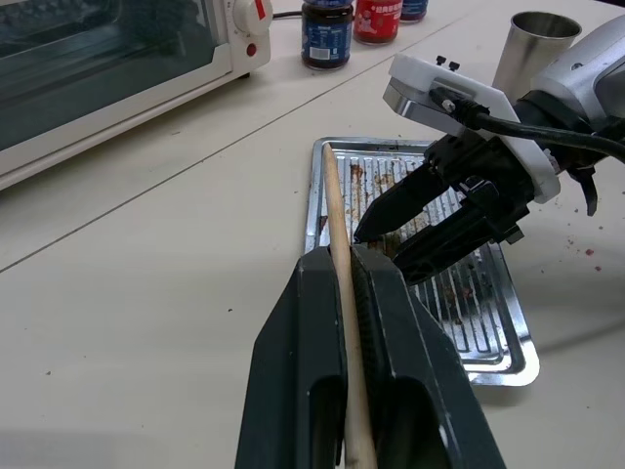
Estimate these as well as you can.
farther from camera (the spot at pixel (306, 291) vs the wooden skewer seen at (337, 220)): wooden skewer seen at (337, 220)
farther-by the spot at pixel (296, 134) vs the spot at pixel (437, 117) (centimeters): 15.2
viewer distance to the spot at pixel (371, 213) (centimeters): 26.6
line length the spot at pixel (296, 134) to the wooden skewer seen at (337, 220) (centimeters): 26.3
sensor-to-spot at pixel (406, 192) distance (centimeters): 25.6
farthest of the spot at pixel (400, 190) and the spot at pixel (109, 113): spot at pixel (109, 113)
